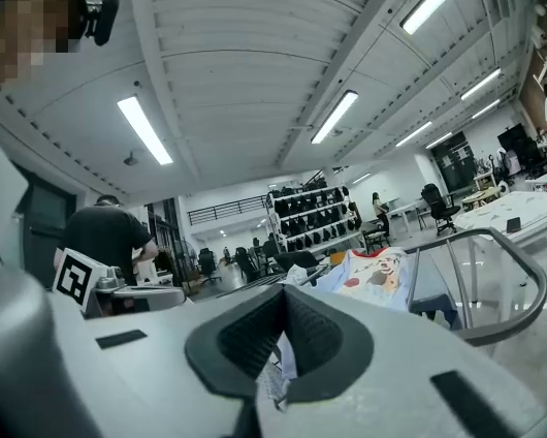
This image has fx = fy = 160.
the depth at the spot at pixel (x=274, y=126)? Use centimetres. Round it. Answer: 246 centimetres.
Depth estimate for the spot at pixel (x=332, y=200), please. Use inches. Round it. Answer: 143 inches.
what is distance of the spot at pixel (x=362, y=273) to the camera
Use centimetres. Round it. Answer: 47 centimetres.
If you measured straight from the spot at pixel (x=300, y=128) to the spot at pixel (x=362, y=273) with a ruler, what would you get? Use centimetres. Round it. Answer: 266 centimetres.
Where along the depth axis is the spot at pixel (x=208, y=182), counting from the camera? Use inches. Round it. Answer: 137 inches.
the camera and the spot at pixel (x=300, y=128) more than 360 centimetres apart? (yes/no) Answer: No.
